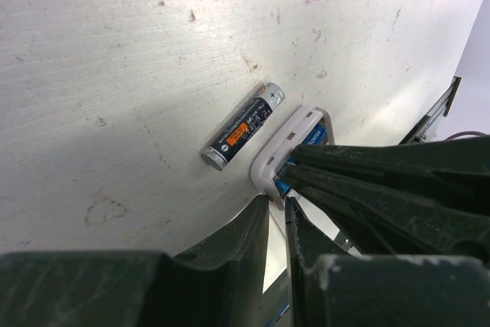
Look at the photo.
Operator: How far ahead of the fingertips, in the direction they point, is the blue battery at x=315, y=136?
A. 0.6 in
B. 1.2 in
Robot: B
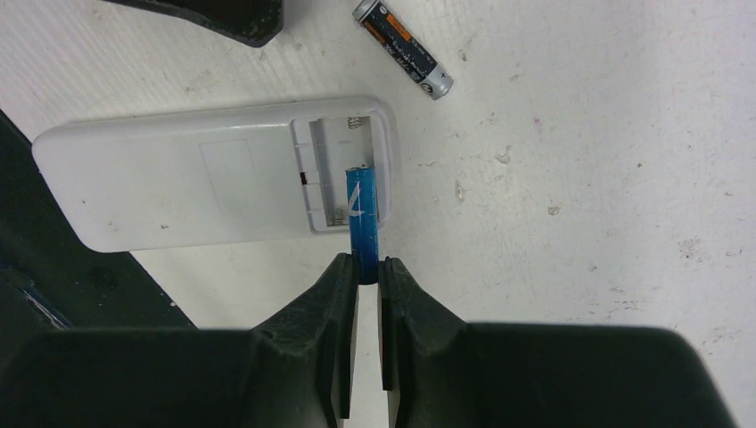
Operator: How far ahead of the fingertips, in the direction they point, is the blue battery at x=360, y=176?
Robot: 0.5 in
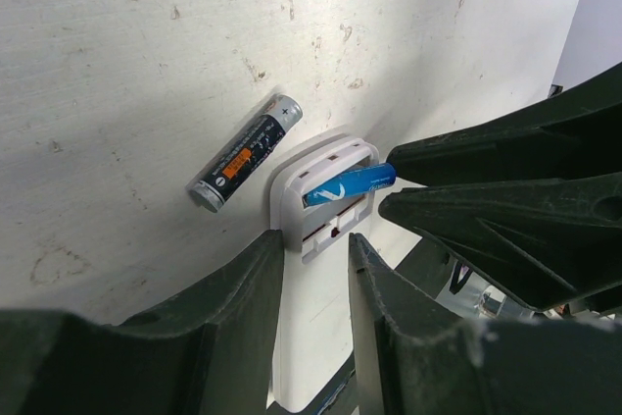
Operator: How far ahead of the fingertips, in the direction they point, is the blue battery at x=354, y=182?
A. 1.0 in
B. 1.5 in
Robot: A
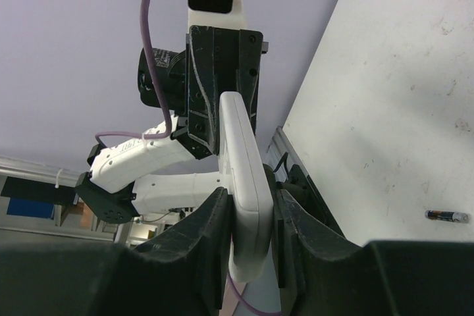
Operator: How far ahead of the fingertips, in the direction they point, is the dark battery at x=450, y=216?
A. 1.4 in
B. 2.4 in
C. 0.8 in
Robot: B
